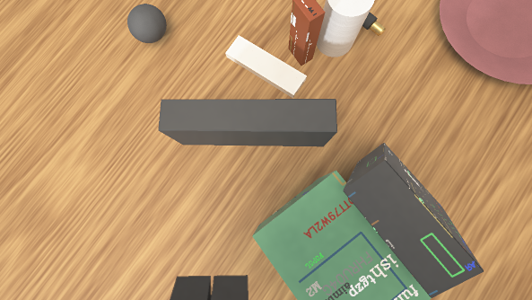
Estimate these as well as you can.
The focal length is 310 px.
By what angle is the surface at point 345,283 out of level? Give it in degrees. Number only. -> 0
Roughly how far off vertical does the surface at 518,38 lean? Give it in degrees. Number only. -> 90
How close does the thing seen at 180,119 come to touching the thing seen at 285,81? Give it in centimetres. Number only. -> 2
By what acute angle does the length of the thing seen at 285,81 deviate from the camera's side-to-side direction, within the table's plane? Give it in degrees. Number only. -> 34
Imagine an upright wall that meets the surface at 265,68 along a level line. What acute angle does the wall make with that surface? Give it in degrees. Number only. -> 90
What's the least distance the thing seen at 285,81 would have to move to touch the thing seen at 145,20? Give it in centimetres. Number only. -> 7
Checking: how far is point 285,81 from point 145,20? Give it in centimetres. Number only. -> 15
